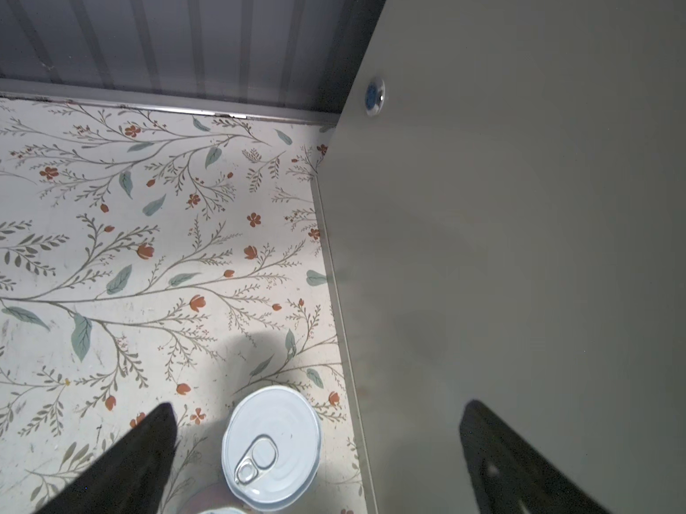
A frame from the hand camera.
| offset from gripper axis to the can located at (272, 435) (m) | left 0.033, down 0.132 |
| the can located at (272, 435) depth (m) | 0.227 |
